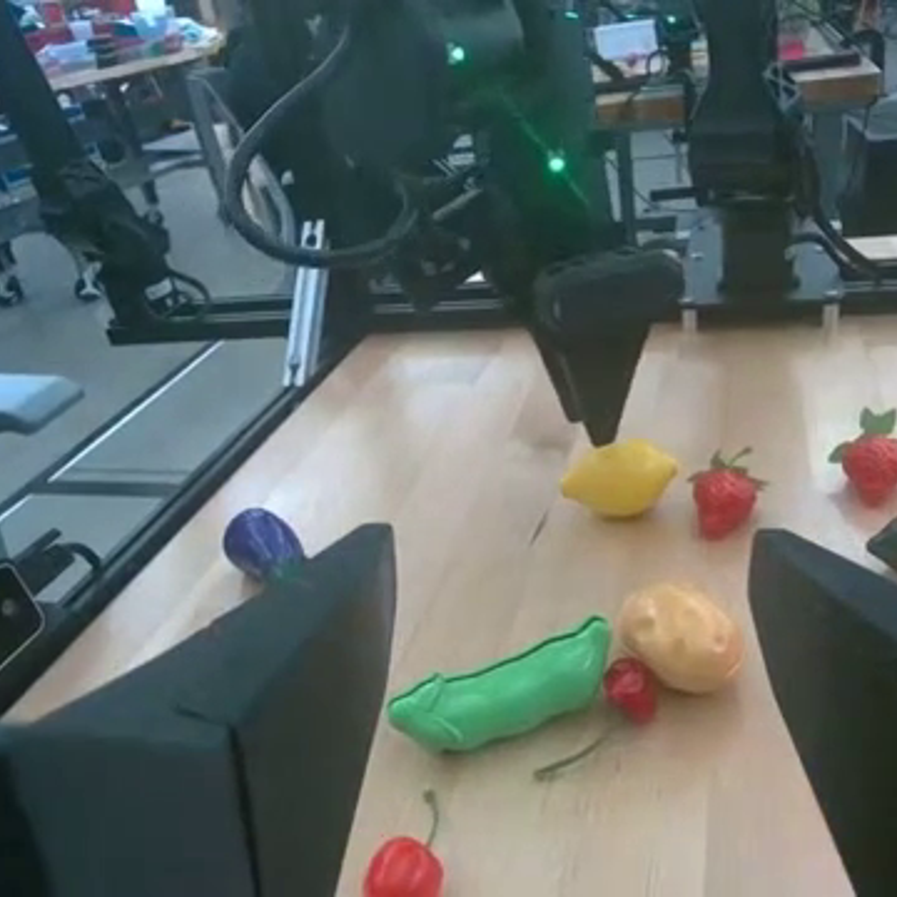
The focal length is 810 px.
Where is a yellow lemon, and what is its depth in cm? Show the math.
Position in the image: (616, 482)
Edge pixels: (593, 512), (645, 439)
Size in the image = √((645 - 593)² + (512 - 439)²) = 90 px
Physical size ≈ 4.9 cm
Depth = focal length × physical size / size in the image = 810 × 4.9 / 90 = 44.1 cm
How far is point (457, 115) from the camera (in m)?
0.307
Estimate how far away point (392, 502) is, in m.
0.501
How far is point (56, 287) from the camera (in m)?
4.430
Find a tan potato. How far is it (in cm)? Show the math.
Position in the image: (678, 631)
Edge pixels: (634, 593), (731, 679)
Size in the image = √((731 - 634)² + (679 - 593)²) = 130 px
Physical size ≈ 5.2 cm
Depth = focal length × physical size / size in the image = 810 × 5.2 / 130 = 32.4 cm
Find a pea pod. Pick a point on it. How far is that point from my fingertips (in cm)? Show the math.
Where the fingertips would meet: at (579, 580), depth ≈ 10.9 cm
Pea pod: at (462, 711), depth ≈ 31.3 cm
Forward = object depth - fingertip depth = 31.3 - 10.9 = 20.4 cm
Right of the fingertips ≈ -2.6 cm
Down from the fingertips ≈ 8.6 cm
Straight-line distance = √(forward² + right² + down²) = √(20.4² + (-2.6)² + 8.6²) = 22.3 cm
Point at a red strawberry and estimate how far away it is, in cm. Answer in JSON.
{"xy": [878, 457], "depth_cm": 42.0}
